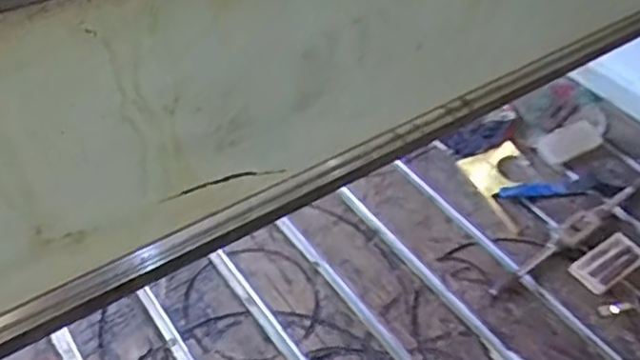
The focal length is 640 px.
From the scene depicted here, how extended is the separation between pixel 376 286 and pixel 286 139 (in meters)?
0.404

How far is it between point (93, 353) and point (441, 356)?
383mm

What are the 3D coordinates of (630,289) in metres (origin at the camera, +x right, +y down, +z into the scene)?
(0.384, 0.135, 0.797)

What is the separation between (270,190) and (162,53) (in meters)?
0.141

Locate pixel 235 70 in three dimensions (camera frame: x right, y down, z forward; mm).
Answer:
(-46, -60, 354)

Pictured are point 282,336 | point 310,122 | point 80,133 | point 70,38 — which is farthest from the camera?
point 282,336

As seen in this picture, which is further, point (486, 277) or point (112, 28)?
point (486, 277)

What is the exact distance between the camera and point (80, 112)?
0.309 metres

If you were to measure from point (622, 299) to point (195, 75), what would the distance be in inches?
25.49

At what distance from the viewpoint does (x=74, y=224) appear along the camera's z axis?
0.348 meters

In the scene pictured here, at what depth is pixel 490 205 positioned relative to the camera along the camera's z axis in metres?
0.880

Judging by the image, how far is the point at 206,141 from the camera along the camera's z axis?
371 mm

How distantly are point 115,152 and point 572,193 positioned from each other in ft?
2.378

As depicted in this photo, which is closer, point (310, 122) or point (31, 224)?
point (31, 224)

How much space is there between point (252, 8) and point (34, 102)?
117mm

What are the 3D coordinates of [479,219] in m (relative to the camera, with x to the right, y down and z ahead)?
(0.217, 0.054, 0.875)

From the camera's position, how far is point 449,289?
786 mm

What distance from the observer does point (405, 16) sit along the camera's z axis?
40.8 cm

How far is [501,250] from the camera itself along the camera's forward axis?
0.822 m

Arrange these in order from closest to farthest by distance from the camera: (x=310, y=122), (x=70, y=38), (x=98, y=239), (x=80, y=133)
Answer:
(x=70, y=38)
(x=80, y=133)
(x=98, y=239)
(x=310, y=122)

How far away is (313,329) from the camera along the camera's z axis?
733mm

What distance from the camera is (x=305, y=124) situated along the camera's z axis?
0.420 metres

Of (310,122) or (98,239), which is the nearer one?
(98,239)
